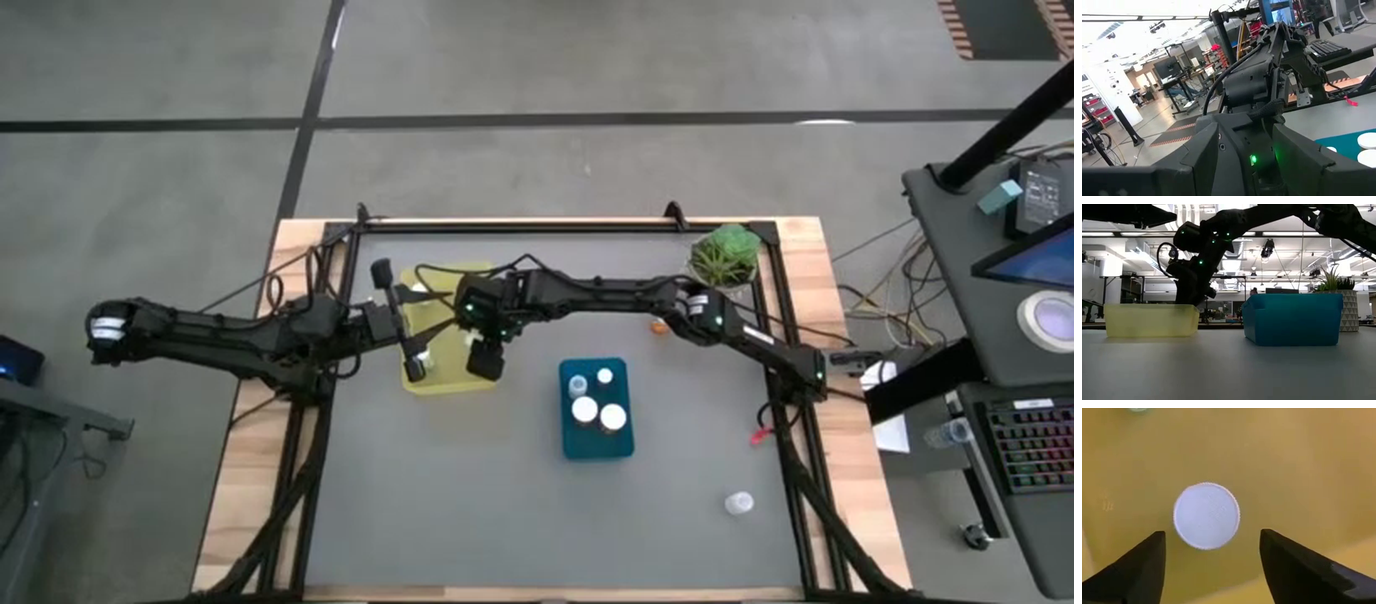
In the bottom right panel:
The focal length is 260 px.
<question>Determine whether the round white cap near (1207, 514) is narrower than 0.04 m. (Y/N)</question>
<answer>Y</answer>
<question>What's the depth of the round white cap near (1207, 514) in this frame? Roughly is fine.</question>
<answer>Approximately 0.10 m</answer>
